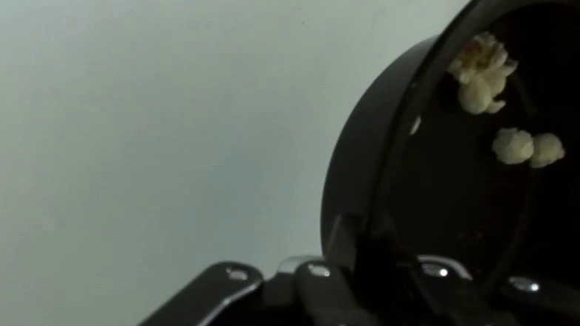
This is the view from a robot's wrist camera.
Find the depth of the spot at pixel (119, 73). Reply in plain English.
The range from the camera to the spot at pixel (119, 73) is 21.9 cm.

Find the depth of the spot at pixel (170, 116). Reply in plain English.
The range from the camera to the spot at pixel (170, 116) is 24.0 cm.

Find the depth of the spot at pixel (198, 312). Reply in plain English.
The range from the camera to the spot at pixel (198, 312) is 10.7 cm.

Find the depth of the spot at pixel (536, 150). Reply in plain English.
The range from the camera to the spot at pixel (536, 150) is 24.0 cm.

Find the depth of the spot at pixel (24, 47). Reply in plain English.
The range from the camera to the spot at pixel (24, 47) is 19.2 cm.

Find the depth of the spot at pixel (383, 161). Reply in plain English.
The range from the camera to the spot at pixel (383, 161) is 15.0 cm.

